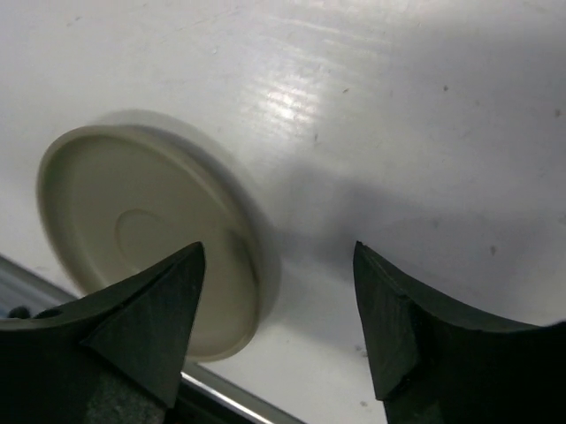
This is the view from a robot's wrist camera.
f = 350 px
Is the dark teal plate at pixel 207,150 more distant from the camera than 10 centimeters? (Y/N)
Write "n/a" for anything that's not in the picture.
n/a

camera to the spot at pixel 354,232 distance pls
around 14.5 centimeters

At which pixel can you see the plate, and how far away, in cm? Write "n/a" for anything that's not in the picture.
141,234, 19.1 centimeters

